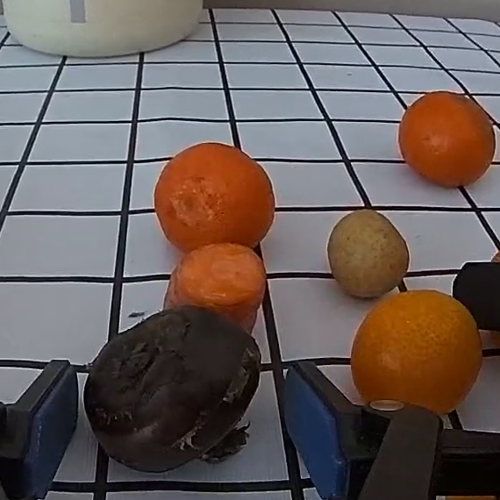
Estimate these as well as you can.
Question: How wide do my fingers need to spread to hold the dark wrinkled fruit near (170, 389)? Answer in centimetres.
Answer: 3.9 cm.

Question: Can you tell how far the small tan fruit near (369, 255) is from the camera? Answer in centimetres.
Answer: 19.1 cm.

